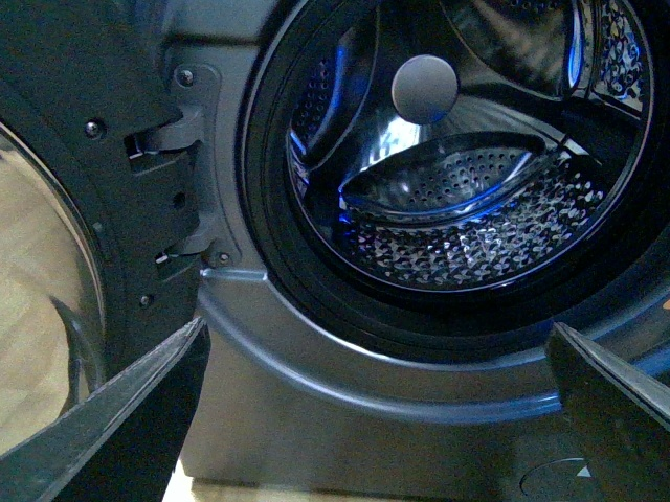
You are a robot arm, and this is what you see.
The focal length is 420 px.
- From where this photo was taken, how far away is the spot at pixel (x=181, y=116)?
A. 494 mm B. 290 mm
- B
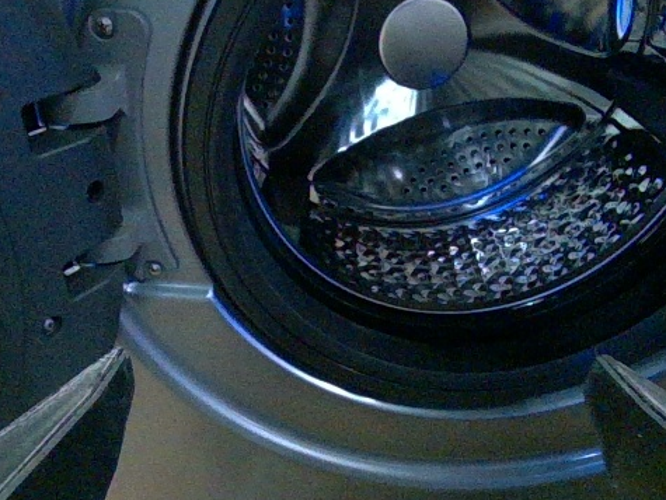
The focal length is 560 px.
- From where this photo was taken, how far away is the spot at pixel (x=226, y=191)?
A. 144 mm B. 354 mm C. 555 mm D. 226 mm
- B
